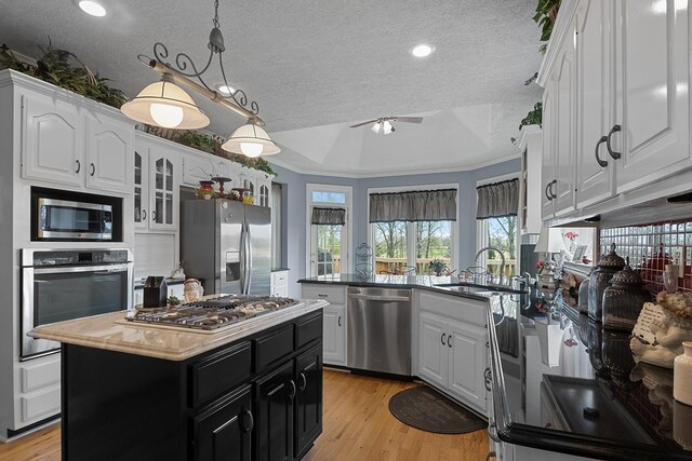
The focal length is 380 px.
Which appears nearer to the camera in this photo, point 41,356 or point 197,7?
point 197,7

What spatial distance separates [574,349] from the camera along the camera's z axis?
132cm

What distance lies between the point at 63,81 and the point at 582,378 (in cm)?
336

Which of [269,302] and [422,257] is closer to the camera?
[269,302]

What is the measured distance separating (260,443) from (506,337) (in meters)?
1.18

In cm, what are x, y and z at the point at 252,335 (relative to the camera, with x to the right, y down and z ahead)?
(-42, 47, 171)

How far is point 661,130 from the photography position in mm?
790

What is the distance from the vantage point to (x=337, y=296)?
12.0ft

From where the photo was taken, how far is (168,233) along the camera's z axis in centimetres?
382

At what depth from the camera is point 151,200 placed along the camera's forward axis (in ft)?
11.8

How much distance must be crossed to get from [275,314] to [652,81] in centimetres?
163

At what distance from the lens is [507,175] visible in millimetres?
5391

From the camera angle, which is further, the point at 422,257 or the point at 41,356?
the point at 422,257

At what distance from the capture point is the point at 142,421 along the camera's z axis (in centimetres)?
141

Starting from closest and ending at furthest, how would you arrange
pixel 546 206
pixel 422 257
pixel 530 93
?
1. pixel 546 206
2. pixel 530 93
3. pixel 422 257

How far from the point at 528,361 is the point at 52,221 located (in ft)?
9.60

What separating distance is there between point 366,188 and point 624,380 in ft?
19.8

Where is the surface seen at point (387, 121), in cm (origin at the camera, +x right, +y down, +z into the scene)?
(50, -132, 462)

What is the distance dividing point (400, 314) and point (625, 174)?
104 inches

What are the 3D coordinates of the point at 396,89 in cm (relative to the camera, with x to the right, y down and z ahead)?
(42, -120, 324)

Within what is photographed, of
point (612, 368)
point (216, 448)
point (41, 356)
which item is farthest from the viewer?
point (41, 356)

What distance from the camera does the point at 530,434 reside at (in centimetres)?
77

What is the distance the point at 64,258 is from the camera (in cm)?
260
